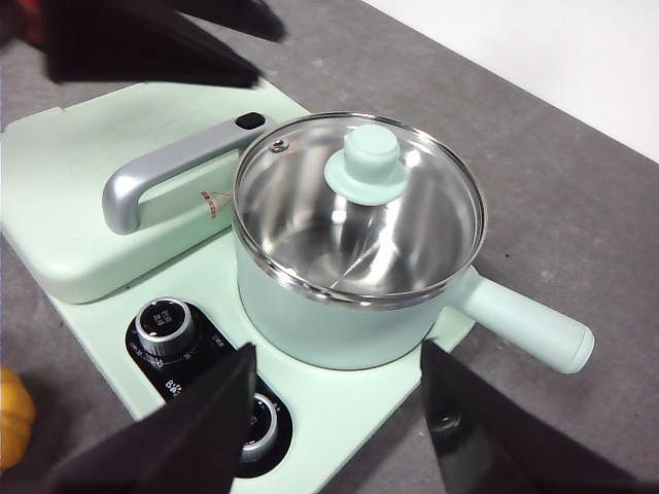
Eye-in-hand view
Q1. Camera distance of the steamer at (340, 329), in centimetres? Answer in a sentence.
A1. Seen from the camera, the steamer at (340, 329) lies at a depth of 26.5 centimetres.

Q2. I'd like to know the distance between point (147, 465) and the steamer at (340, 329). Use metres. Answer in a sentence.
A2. Point (147, 465) and the steamer at (340, 329) are 0.198 metres apart.

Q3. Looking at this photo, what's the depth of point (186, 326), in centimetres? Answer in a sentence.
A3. Point (186, 326) is at a depth of 29.2 centimetres.

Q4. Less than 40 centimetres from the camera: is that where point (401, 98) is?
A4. No.

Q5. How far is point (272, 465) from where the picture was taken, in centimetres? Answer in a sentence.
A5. Seen from the camera, point (272, 465) lies at a depth of 26.4 centimetres.

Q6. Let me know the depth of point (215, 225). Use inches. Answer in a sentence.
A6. From where the picture was taken, point (215, 225) is about 14.0 inches away.

